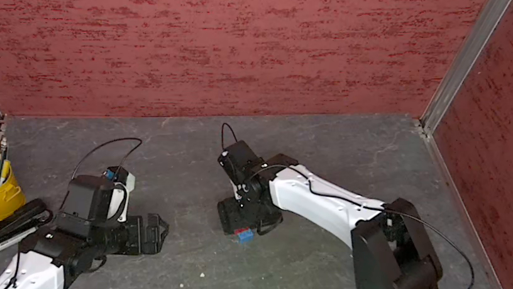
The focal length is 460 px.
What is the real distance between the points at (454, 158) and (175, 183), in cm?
72.8
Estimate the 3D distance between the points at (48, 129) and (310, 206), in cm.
80.3
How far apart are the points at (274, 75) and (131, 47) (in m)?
0.360
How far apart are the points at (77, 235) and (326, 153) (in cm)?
74.0
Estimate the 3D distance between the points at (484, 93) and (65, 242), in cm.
99.0
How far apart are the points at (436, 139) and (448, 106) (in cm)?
10.7
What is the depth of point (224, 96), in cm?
120.7
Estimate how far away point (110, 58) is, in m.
1.111
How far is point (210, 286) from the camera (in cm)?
93.7
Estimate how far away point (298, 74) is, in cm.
114.7
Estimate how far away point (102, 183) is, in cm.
67.3
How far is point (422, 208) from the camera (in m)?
1.060
